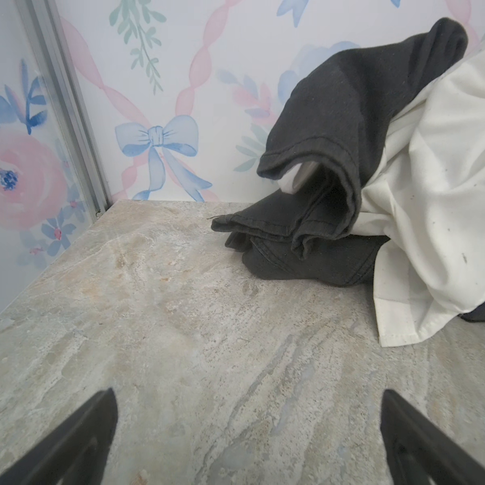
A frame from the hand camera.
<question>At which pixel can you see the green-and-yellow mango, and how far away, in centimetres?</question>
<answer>I don't see a green-and-yellow mango.</answer>
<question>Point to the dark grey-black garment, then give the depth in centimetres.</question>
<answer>334,106, 20.7cm</answer>
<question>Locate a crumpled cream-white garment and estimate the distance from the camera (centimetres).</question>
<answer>473,188, 16.9cm</answer>
